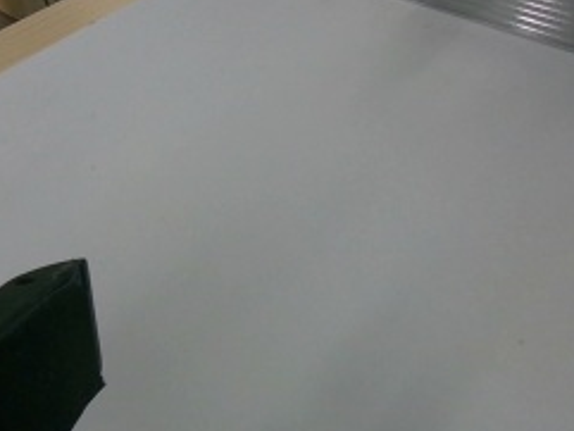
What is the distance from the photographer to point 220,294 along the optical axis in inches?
8.97

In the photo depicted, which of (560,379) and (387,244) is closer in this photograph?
(560,379)

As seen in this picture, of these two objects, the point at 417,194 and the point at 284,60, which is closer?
the point at 417,194

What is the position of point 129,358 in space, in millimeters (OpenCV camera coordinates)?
(-64, 58, 210)

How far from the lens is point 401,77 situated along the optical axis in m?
0.32

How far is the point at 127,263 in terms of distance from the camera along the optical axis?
9.57 inches

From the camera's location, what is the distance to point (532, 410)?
0.18 meters

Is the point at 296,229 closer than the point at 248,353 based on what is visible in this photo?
No

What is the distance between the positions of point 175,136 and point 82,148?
5.3cm

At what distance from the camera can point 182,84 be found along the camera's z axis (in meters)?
0.34

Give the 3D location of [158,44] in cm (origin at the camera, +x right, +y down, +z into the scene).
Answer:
(-8.9, -11.9, 36.8)

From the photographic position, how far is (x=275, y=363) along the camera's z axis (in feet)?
0.67

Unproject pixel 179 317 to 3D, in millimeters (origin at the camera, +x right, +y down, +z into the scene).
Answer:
(-46, 44, 221)

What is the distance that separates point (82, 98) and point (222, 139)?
0.339 feet

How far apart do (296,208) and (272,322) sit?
6.5 centimetres

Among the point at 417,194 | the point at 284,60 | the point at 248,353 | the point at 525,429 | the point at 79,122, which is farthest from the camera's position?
the point at 284,60

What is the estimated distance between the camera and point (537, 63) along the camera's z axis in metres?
0.32

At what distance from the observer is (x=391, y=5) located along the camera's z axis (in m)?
0.38

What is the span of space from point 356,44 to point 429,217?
0.516ft

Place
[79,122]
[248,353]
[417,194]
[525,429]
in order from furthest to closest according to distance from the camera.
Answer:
[79,122], [417,194], [248,353], [525,429]

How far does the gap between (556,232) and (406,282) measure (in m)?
0.08

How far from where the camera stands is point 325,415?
18.9 centimetres

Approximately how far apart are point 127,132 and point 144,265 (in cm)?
10.0
